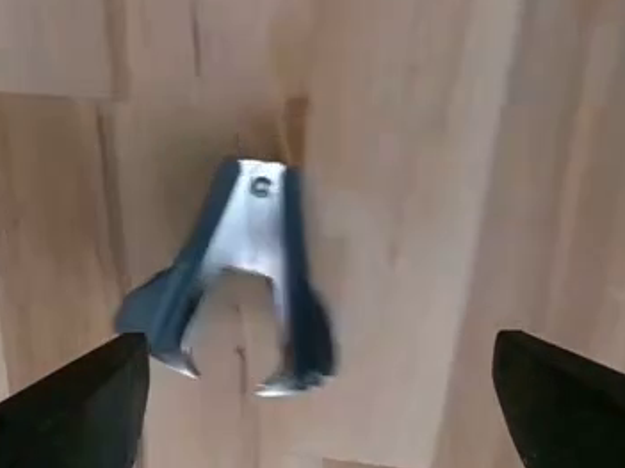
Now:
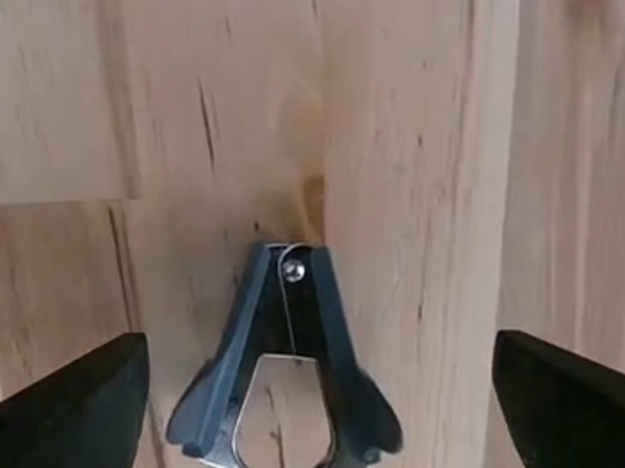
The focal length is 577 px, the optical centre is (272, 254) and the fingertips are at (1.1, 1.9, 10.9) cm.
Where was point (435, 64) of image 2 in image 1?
out of view
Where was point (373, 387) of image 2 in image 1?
[322, 309]
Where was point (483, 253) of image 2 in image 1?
[463, 194]
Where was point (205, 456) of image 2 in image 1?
[158, 355]
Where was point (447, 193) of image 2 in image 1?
[433, 126]
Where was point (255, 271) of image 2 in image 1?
[223, 185]
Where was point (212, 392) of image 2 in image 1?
[167, 297]
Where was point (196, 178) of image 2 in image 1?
[180, 87]
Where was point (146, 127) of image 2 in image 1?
[137, 30]
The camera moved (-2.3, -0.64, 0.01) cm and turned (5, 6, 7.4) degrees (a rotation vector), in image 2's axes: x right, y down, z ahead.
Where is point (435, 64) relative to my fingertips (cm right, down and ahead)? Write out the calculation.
In image 1: out of view, so can't triangulate
Depth by eye ≈ 13.4 cm
Right of the camera = (x - centre x) · depth / focal length = (435 - 272) · 13.4 / 577 = 3.8 cm
Down from the camera = (y - centre y) · depth / focal length = (64 - 254) · 13.4 / 577 = -4.4 cm
From the fingertips = (right, down, depth) - fingertips = (3.8, -4.4, 13.4) - (1.1, 1.9, 10.9) = (2.7, -6.3, 2.5) cm
Would closing now pinch that exact spot? no
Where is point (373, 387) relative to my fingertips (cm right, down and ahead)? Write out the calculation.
In image 1: (322, 309)
Lens distortion: small
Without the rotation = (322, 309) rotated by (-5, -6, -7.4) degrees = (272, 357)
Disparity in x = 272 - 373 = -101 px
Pixels from centre = 272 - 272 = 0 px
Depth = (focal length · move right - pixels from centre · move ahead) / disparity = (577 · (-2.3) - 0 · 0.01) / (-101) = (-1327.1 - 0) / (-101) = -1327.1 / (-101) = 13.1 cm
Right of the camera = (x - centre x) · depth / focal length = (373 - 272) · 13.1 / 577 = 2.3 cm
Down from the camera = (y - centre y) · depth / focal length = (387 - 254) · 13.1 / 577 = 3.0 cm
From the fingertips = (right, down, depth) - fingertips = (2.3, 3.0, 13.1) - (1.1, 1.9, 10.9) = (1.2, 1.1, 2.2) cm
Would closing now pinch that exact spot? no
